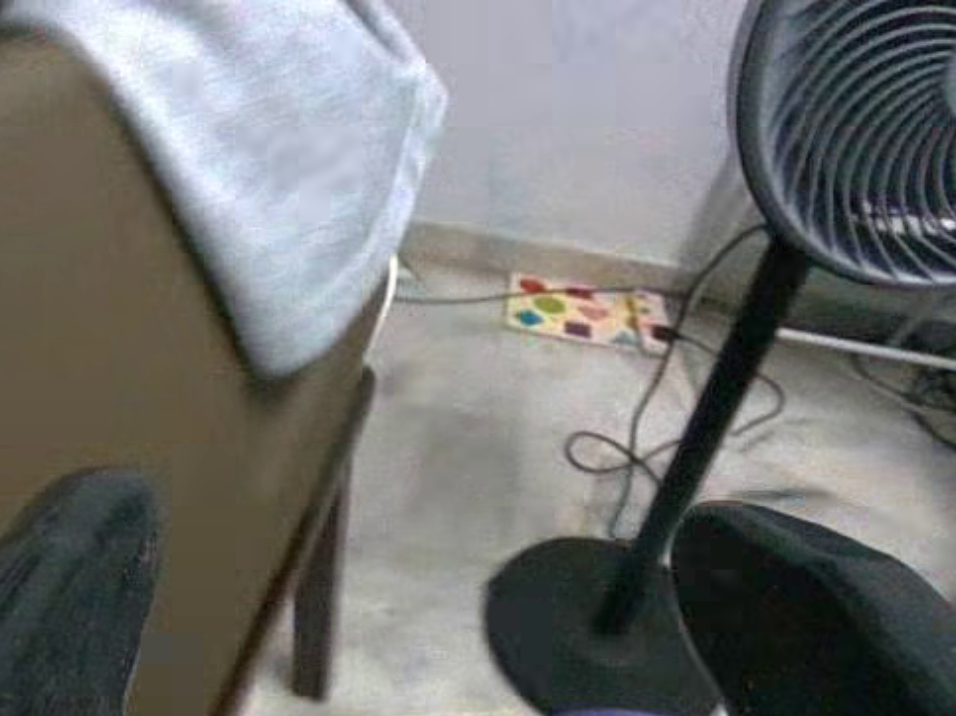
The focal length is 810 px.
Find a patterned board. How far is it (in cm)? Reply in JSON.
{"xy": [557, 307], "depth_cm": 146.4}
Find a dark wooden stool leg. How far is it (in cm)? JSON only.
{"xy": [319, 612], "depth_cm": 77.1}
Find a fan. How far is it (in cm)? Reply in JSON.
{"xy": [861, 97], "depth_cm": 46.4}
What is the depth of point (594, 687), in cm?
88.8
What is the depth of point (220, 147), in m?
0.24
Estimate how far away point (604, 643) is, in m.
0.93
